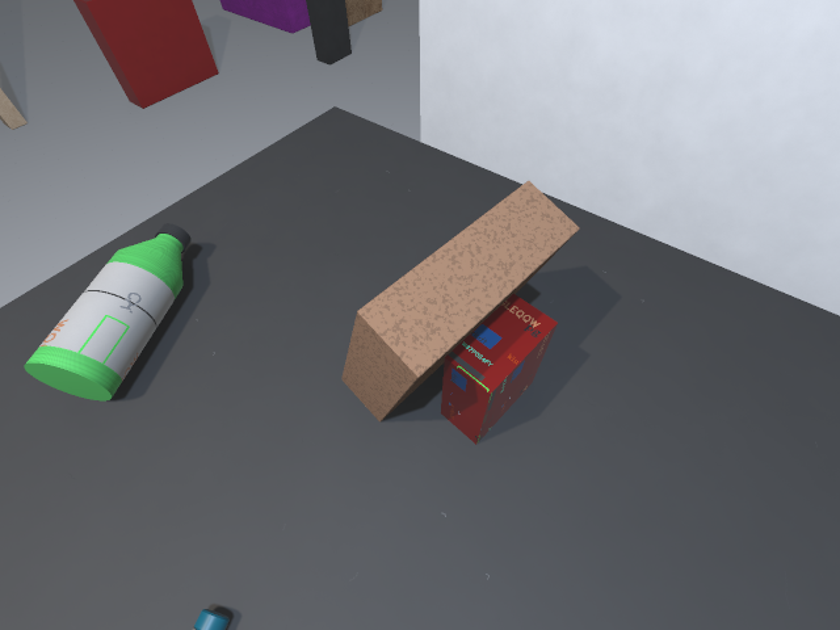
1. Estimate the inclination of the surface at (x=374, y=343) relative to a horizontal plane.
90 deg
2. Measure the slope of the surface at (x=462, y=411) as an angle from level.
90 deg
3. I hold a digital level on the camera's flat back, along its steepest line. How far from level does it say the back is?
36 deg
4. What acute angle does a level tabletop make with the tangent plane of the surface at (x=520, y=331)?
0 deg
